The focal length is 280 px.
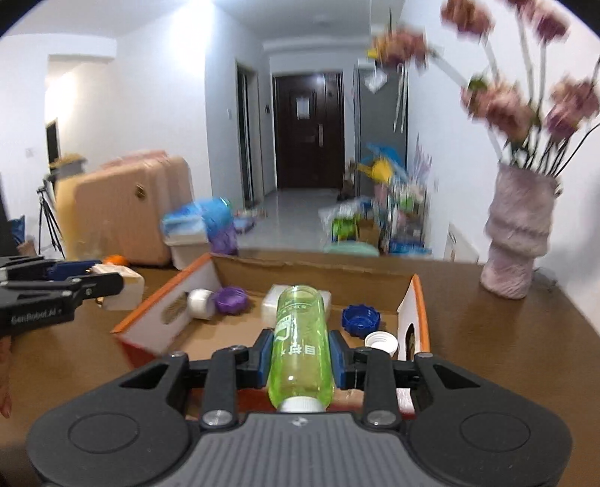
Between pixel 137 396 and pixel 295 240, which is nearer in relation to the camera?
pixel 137 396

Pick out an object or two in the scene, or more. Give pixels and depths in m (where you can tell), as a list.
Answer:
- blue lid (361, 317): 0.370 m
- green transparent bottle (300, 337)
- box (365, 286): 0.394 m
- clear plastic container (296, 300)
- flower vase (519, 240): 0.358 m
- charger (132, 296): 0.218 m

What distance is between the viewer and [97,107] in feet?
7.820

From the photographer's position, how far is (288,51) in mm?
3583

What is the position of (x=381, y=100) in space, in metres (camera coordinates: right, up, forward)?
(0.823, 1.743, 2.401)

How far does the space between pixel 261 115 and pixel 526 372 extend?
4.510 meters

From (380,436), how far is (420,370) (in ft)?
0.122

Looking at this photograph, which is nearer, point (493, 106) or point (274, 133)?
point (493, 106)

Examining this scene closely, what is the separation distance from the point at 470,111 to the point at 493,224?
0.211 m

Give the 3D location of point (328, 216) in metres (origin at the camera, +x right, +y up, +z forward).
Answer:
(0.266, 0.533, 2.730)

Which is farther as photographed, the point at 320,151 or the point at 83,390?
the point at 320,151

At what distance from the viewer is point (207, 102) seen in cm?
232.7

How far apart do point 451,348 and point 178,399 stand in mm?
356

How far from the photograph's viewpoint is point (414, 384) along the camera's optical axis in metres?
0.083

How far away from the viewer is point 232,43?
2.504 metres

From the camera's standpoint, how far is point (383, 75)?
2.257 meters

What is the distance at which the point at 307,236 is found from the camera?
9.508 ft

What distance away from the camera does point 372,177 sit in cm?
250.0
